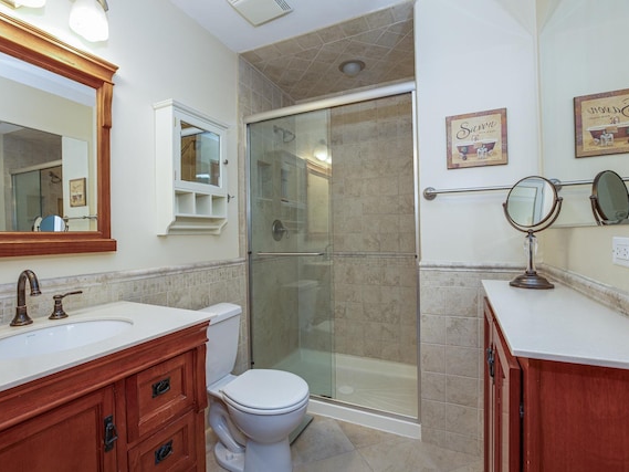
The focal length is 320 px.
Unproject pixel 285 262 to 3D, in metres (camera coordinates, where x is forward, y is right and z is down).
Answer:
(2.50, -0.23, 0.21)

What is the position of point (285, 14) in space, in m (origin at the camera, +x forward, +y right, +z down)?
(1.86, -0.17, -1.30)

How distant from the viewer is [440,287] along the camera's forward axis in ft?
5.90

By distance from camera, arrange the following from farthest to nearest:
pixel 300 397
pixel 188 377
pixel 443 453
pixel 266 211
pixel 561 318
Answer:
pixel 266 211, pixel 443 453, pixel 300 397, pixel 188 377, pixel 561 318

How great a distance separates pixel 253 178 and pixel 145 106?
90 centimetres

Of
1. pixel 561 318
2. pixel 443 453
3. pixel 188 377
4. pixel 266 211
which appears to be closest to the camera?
pixel 561 318

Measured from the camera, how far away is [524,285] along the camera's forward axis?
1.32 metres

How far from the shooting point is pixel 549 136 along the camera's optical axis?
154cm

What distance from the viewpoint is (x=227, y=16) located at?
6.14 ft

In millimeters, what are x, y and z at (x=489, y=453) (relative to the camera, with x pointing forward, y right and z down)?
(1230, 666, 833)

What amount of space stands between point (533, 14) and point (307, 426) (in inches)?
103

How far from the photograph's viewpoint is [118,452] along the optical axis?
34.8 inches

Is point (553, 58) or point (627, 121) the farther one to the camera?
point (553, 58)

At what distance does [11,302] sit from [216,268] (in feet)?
3.39

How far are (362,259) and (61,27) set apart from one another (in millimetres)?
2408

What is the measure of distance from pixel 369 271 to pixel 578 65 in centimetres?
193

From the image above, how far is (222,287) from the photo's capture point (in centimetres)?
210

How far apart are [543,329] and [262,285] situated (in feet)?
6.28

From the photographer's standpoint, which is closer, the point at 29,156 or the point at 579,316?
the point at 579,316

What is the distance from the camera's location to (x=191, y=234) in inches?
73.6

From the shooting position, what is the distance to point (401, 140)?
271cm

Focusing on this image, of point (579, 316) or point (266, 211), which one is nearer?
point (579, 316)

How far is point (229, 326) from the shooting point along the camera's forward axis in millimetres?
1762
